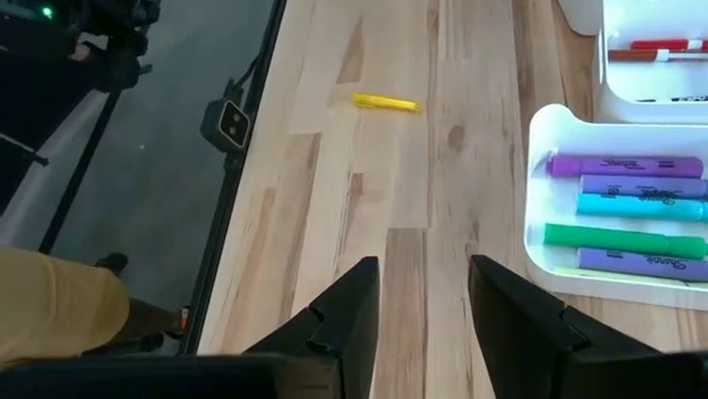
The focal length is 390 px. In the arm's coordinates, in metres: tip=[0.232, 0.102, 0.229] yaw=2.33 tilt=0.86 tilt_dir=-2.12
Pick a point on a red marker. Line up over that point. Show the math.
Red marker: pixel (657, 43)
Spot straight below the gripper: (487, 354)
Offset right in the picture ≈ 0.193 m
Offset up in the picture ≈ 0.279 m
Picture right, in the arm's axes = (cos(yaw), sin(yaw)) = (cos(2.33), sin(2.33)) = (-0.688, 0.725)
Picture up, in the arm's axes = (-sin(yaw), cos(yaw)) = (-0.725, -0.688)
Move = offset right · picture right + offset up · picture up = 0.193 · (-0.688, 0.725) + 0.279 · (-0.725, -0.688) = (-0.335, -0.052) m
New position = tip + move = (0.232, 0.102) + (-0.335, -0.052) = (-0.103, 0.050) m
Distance to move = √((-0.335)² + (-0.052)²) = 0.339 m
Lined up before the move (within 0.02 m)? 0.339 ≥ 0.02, so no
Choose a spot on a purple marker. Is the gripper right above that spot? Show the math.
Purple marker: pixel (694, 271)
Spot straight below the gripper: (487, 354)
Offset right in the picture ≈ 0.158 m
Offset up in the picture ≈ 0.053 m
Picture right, in the arm's axes = (cos(yaw), sin(yaw)) = (cos(2.33), sin(2.33)) = (-0.688, 0.725)
Picture up, in the arm's axes = (-sin(yaw), cos(yaw)) = (-0.725, -0.688)
Move = offset right · picture right + offset up · picture up = 0.158 · (-0.688, 0.725) + 0.053 · (-0.725, -0.688) = (-0.147, 0.078) m
New position = tip + move = (0.232, 0.102) + (-0.147, 0.078) = (0.085, 0.180) m
Distance to move = √((-0.147)² + 0.078²) = 0.166 m
Lined up (within 0.02 m)? 0.166 ≥ 0.02, so no
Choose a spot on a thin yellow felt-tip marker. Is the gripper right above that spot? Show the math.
Thin yellow felt-tip marker: pixel (366, 101)
Spot straight below the gripper: (487, 354)
Offset right in the picture ≈ -0.107 m
Offset up in the picture ≈ 0.271 m
Picture right, in the arm's axes = (cos(yaw), sin(yaw)) = (cos(2.33), sin(2.33)) = (-0.688, 0.725)
Picture up, in the arm's axes = (-sin(yaw), cos(yaw)) = (-0.725, -0.688)
Move = offset right · picture right + offset up · picture up = -0.107 · (-0.688, 0.725) + 0.271 · (-0.725, -0.688) = (-0.123, -0.264) m
New position = tip + move = (0.232, 0.102) + (-0.123, -0.264) = (0.109, -0.162) m
Distance to move = √((-0.123)² + (-0.264)²) = 0.291 m
Lined up (within 0.02 m)? 0.291 ≥ 0.02, so no
